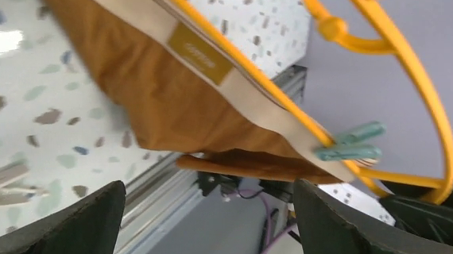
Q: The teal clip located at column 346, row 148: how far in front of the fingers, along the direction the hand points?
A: about 6.0cm
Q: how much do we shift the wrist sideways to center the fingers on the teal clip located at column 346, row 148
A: 9.6cm to the right
